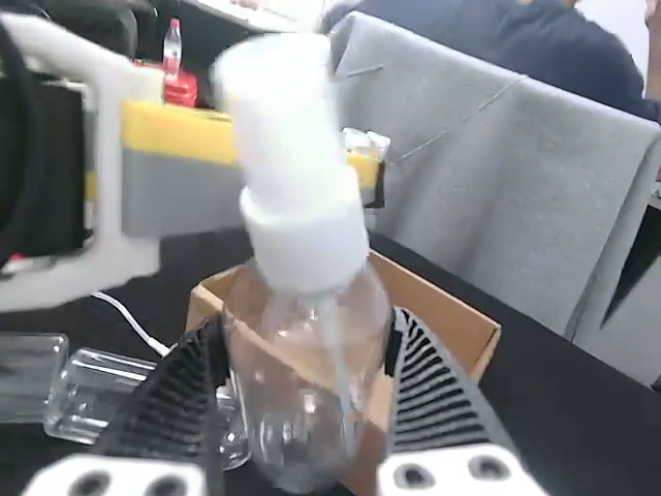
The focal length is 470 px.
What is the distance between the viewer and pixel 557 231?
0.58 meters

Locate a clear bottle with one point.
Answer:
(310, 382)

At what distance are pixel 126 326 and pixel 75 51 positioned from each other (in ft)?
0.80

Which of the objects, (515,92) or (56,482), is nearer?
(56,482)

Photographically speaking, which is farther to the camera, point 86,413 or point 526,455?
point 526,455

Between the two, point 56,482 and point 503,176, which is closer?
point 56,482

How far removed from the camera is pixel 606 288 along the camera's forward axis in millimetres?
578

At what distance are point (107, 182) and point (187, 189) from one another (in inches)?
0.51

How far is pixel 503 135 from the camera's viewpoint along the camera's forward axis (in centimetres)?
57.3

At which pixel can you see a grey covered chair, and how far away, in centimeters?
(516,207), 59.0 centimeters

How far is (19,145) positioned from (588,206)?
1.979 ft

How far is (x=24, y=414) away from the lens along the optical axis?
0.22m

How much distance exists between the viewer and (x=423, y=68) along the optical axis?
58.8 cm

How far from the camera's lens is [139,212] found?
83mm

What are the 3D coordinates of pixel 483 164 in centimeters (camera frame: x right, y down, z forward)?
(20.0, -9.7, 59.0)

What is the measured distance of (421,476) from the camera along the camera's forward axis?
0.250 ft

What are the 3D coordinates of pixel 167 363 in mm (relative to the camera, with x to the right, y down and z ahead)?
(-34, 27, 103)

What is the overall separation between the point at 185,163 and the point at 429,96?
561 mm

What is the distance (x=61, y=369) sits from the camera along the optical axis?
226 mm
